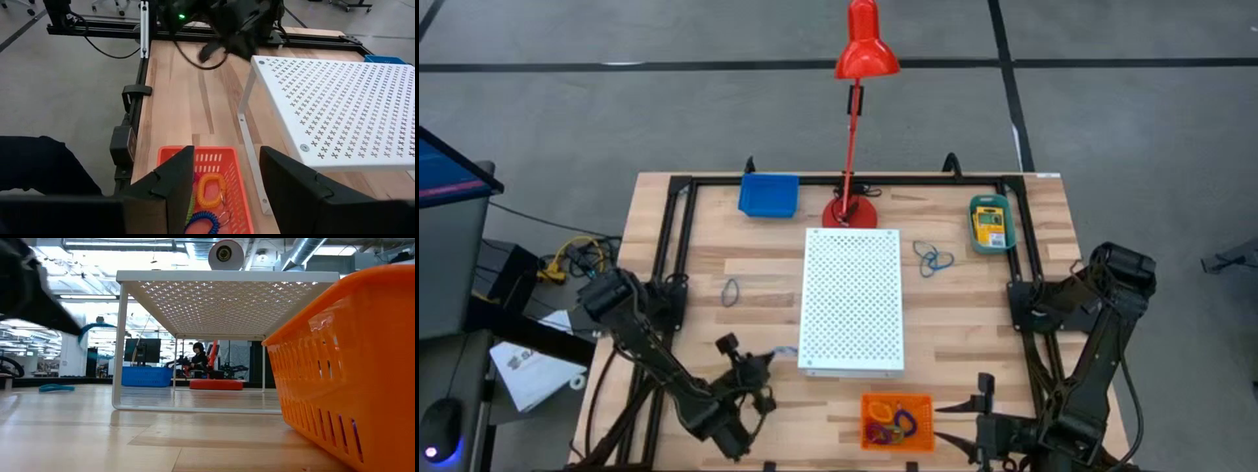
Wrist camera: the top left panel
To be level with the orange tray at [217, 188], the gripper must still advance 16.3 cm.
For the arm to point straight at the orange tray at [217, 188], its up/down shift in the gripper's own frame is 15.5 cm down.
